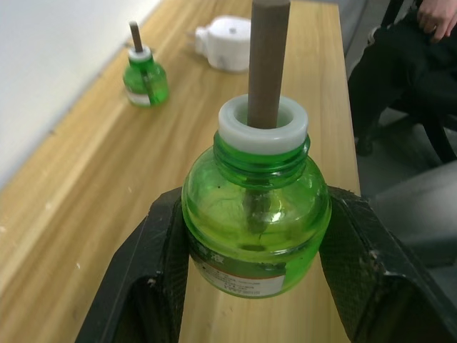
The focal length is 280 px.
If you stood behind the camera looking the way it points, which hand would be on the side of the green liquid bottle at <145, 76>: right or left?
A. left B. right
A. left

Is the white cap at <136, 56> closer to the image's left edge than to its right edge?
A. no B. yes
B. yes

